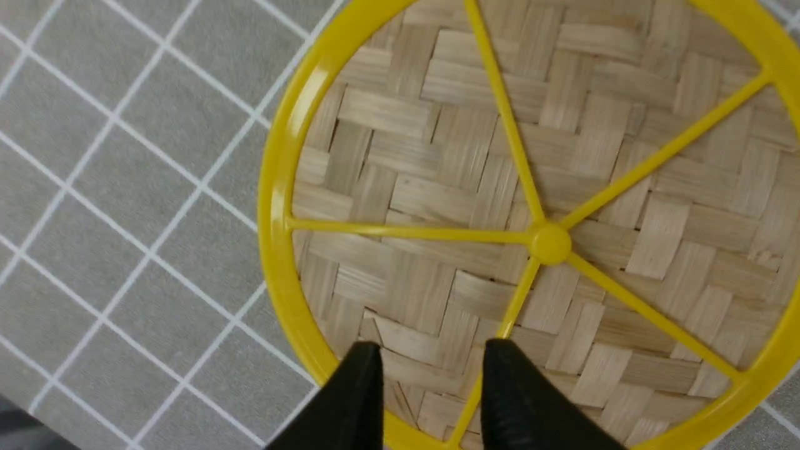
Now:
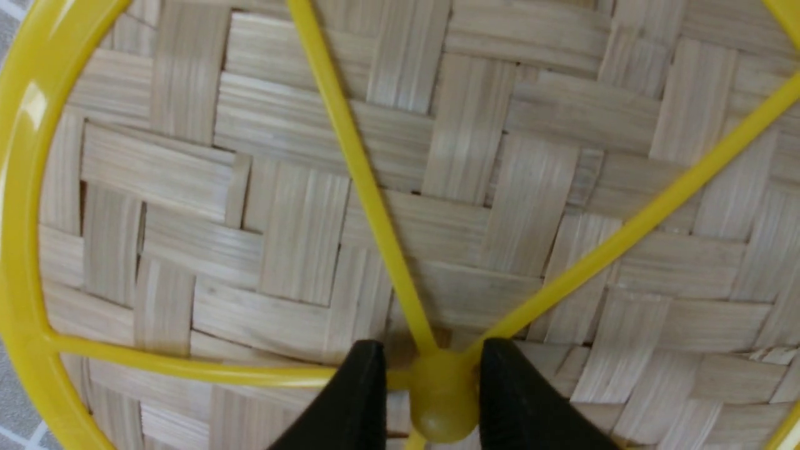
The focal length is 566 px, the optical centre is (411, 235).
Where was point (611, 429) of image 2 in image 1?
[653, 300]
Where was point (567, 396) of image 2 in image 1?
[624, 267]
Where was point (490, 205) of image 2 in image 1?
[579, 133]
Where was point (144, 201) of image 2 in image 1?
[373, 129]
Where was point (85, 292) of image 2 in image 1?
[323, 187]
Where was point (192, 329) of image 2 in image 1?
[389, 208]
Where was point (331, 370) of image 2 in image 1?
[474, 234]
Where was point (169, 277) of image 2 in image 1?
[379, 175]
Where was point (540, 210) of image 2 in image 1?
[608, 139]
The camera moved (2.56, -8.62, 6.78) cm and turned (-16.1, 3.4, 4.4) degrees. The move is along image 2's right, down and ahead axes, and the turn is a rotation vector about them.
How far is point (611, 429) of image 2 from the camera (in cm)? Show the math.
Same point in image 1: (653, 300)
Lens distortion: small
Without the rotation = (653, 300) rotated by (16.1, -3.4, -4.4) degrees = (615, 123)
Parallax in y = 123 - 429 = -306 px
Pixels from centre = 123 - 235 = -112 px
Depth = (focal length · move down - pixels from centre · move ahead) / parallax = (566 · (-8.62) - (-112) · 6.78) / (-306) = (-4878.92 - (-759.36)) / (-306) = -4119.56 / (-306) = 13.5 cm
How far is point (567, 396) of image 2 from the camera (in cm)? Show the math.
Same point in image 1: (624, 267)
Lens distortion: small
Without the rotation = (624, 267) rotated by (16.1, -3.4, -4.4) degrees = (587, 91)
Parallax in y = 91 - 396 = -305 px
Pixels from centre = 91 - 235 = -144 px
Depth = (focal length · move down - pixels from centre · move ahead) / parallax = (566 · (-8.62) - (-144) · 6.78) / (-305) = (-4878.92 - (-976.32)) / (-305) = -3902.6 / (-305) = 12.8 cm
